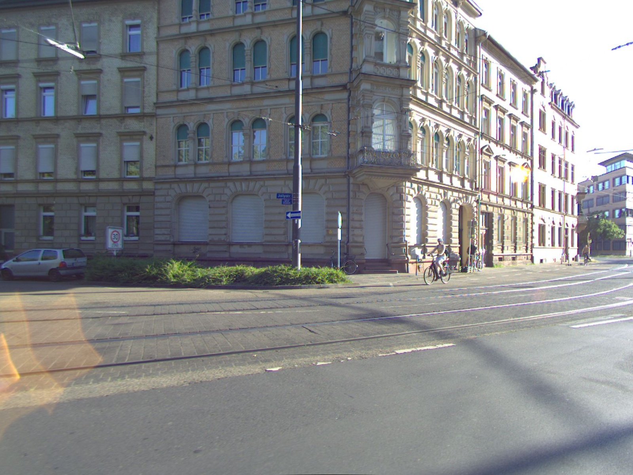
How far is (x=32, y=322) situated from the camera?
7.93 meters

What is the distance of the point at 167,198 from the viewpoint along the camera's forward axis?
22.7m

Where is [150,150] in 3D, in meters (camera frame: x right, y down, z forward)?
(-9.61, -4.87, 23.13)

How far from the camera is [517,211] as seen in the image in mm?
32176

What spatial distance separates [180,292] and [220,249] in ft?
30.7

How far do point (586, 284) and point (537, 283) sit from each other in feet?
6.38

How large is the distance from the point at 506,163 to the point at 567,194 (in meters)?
17.6

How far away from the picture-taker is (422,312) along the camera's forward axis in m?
8.72

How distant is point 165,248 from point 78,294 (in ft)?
35.0

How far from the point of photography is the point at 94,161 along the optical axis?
2376cm

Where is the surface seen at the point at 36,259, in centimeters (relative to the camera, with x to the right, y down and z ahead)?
(-1198, 91, 1721)

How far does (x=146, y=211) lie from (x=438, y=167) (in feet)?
57.8

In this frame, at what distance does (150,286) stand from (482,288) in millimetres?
12603

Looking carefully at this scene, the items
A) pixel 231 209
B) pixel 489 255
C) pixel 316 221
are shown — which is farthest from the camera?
pixel 489 255

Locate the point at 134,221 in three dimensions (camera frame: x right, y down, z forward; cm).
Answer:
(-1225, -101, 2686)

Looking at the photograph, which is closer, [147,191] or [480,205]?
[147,191]

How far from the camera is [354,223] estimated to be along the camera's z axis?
19.7 meters

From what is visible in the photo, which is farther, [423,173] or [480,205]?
[480,205]

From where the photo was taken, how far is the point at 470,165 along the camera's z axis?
26457 mm

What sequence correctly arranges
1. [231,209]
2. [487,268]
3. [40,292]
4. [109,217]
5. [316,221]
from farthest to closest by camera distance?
1. [487,268]
2. [109,217]
3. [231,209]
4. [316,221]
5. [40,292]

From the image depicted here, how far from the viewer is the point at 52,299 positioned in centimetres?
1067

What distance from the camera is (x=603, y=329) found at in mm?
6906

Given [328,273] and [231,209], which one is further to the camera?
[231,209]
